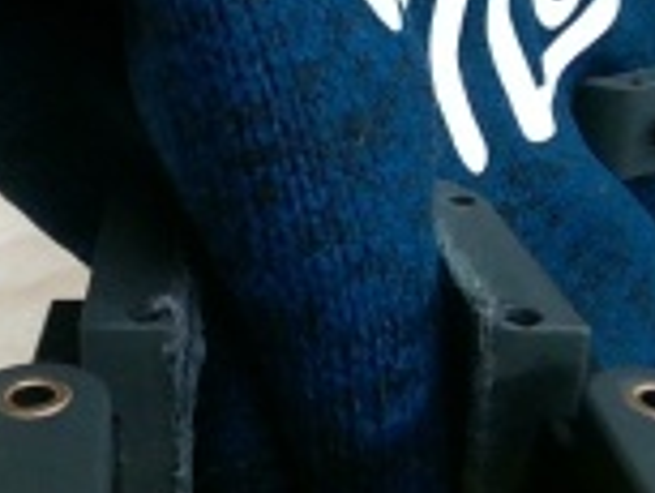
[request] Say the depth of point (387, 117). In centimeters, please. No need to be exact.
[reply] About 8 centimeters.
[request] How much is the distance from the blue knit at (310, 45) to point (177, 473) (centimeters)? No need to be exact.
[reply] Just about 4 centimeters.
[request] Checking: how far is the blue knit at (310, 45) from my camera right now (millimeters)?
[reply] That's 79 millimeters.
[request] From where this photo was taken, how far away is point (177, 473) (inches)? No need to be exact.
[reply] Approximately 3 inches.
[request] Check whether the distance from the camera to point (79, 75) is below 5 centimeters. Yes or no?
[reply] no
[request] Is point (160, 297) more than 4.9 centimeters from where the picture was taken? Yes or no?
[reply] yes
